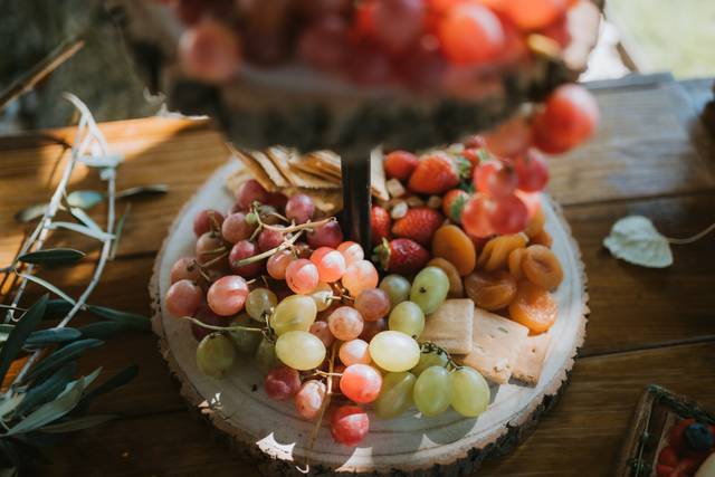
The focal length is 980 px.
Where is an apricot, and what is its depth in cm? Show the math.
Pixel: (533, 307)
Edge pixels: (518, 283), (547, 328)
Apparent size = √((547 - 518)² + (328 - 283)²) = 54 px
Physical size ≈ 3.2 cm
Depth = focal length × physical size / apparent size = 980 × 3.2 / 54 = 58.1 cm
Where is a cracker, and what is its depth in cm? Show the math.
Pixel: (495, 345)
Edge pixels: (494, 381), (496, 315)
Apparent size = √((496 - 494)² + (381 - 315)²) = 66 px
Physical size ≈ 3.8 cm
Depth = focal length × physical size / apparent size = 980 × 3.8 / 66 = 56.4 cm
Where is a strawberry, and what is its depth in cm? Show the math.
Pixel: (401, 256)
Edge pixels: (375, 254), (428, 258)
Apparent size = √((428 - 375)² + (258 - 254)²) = 53 px
Physical size ≈ 3.1 cm
Depth = focal length × physical size / apparent size = 980 × 3.1 / 53 = 57.3 cm
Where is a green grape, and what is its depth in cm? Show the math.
Pixel: (394, 351)
Edge pixels: (370, 344), (419, 358)
Apparent size = √((419 - 370)² + (358 - 344)²) = 51 px
Physical size ≈ 2.7 cm
Depth = focal length × physical size / apparent size = 980 × 2.7 / 51 = 51.9 cm
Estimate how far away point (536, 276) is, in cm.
58.0
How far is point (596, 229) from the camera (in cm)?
66.4
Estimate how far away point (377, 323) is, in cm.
55.9
